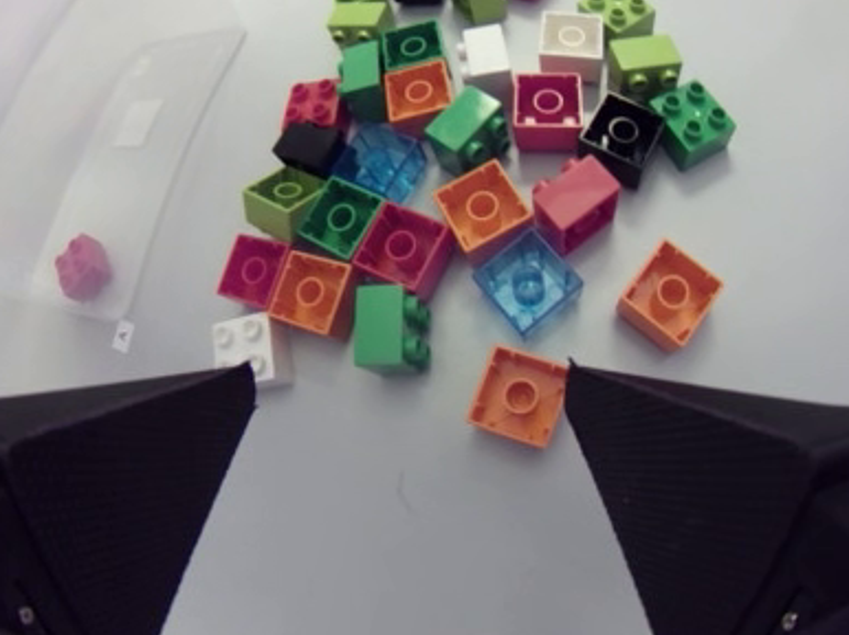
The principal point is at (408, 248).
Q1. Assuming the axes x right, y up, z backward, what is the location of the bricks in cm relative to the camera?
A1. (2.8, 4.9, -20.7)

